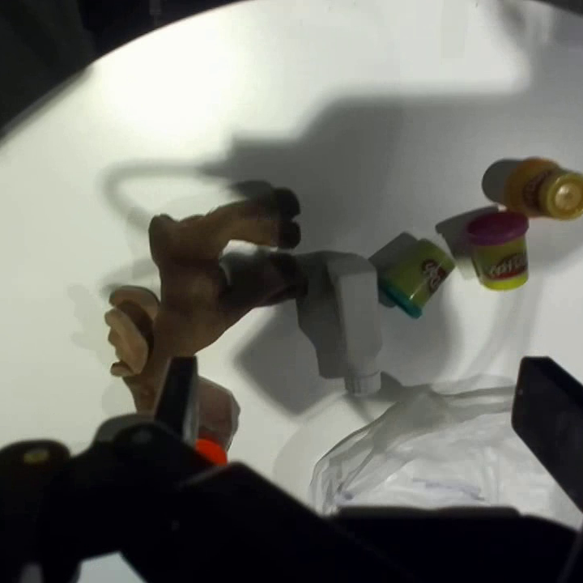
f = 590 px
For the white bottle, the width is 1.3 inches.
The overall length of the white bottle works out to 4.9 inches.
